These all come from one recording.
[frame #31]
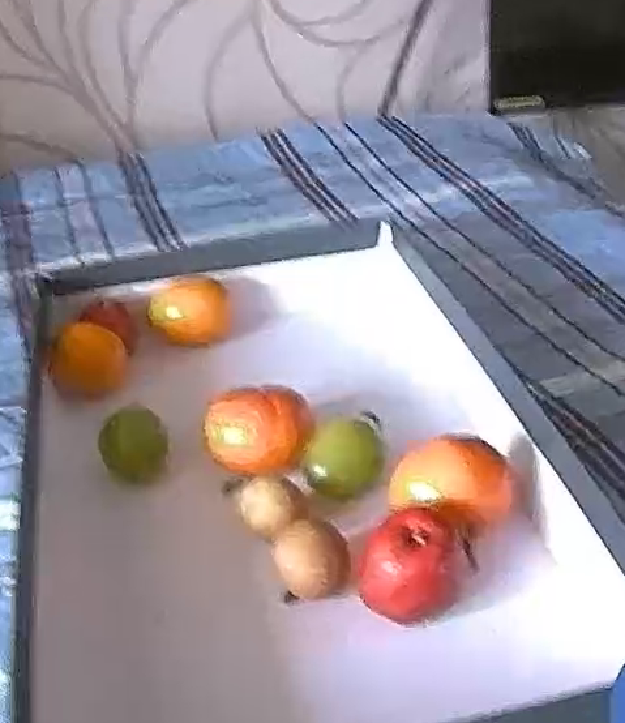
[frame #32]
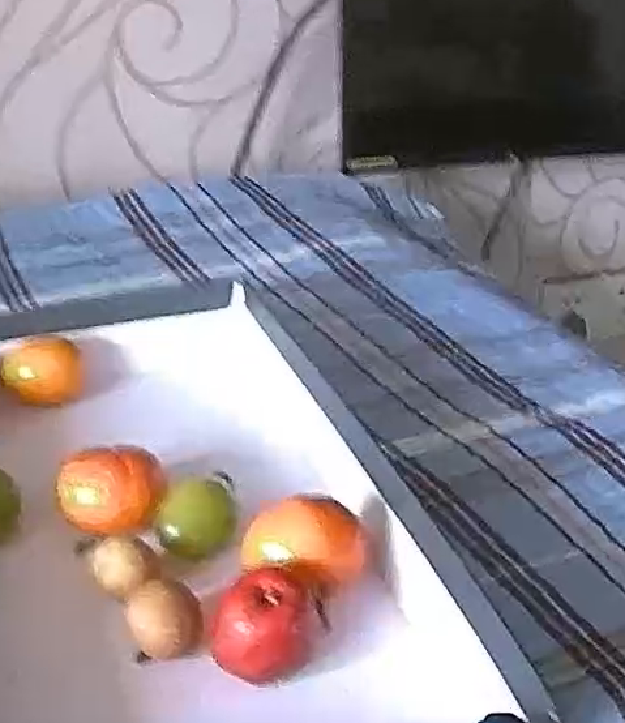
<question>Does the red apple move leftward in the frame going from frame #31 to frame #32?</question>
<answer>yes</answer>
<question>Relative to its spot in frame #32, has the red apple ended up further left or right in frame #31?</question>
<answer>right</answer>
